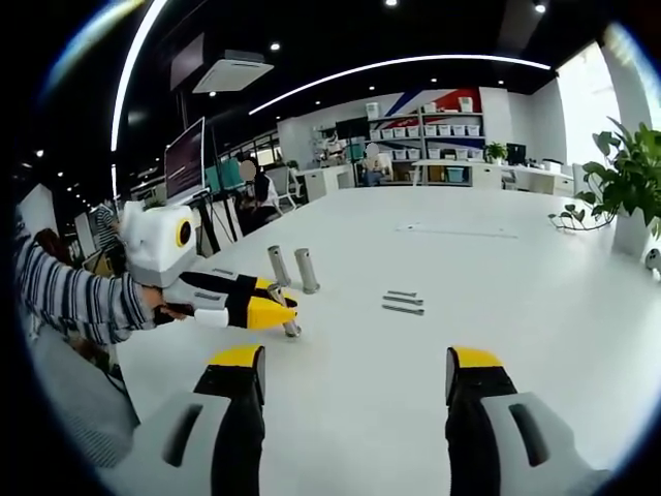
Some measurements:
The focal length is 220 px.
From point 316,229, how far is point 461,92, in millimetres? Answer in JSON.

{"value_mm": 5619}

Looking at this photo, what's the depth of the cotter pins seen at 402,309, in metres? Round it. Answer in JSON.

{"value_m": 0.25}

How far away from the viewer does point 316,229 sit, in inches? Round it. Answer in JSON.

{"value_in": 23}

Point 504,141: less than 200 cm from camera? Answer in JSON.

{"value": false}

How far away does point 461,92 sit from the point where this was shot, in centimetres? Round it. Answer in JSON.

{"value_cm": 361}

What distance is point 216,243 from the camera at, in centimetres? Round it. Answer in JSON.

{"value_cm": 79}

